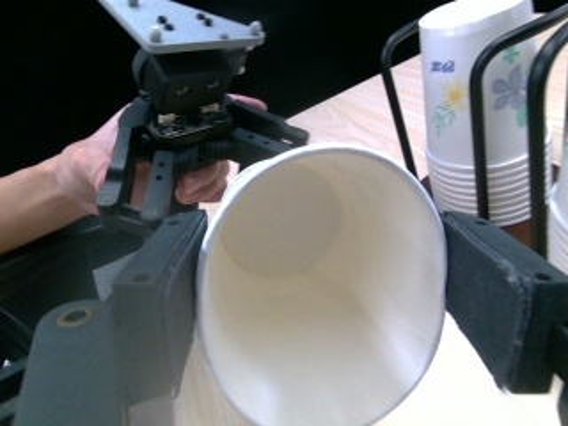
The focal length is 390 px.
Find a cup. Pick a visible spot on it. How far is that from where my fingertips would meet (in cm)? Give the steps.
Where the fingertips would meet: pixel (320, 242), depth ≈ 11.2 cm
Cup: pixel (323, 258), depth ≈ 15.3 cm
Forward = object depth - fingertip depth = 15.3 - 11.2 = 4.1 cm
Right of the fingertips ≈ 0.5 cm
Down from the fingertips ≈ 0.9 cm
Distance = √(forward² + right² + down²) = √(4.1² + 0.5² + 0.9²) = 4.2 cm
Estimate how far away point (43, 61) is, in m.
0.624
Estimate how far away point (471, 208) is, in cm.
23.7
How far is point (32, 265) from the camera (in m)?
0.372
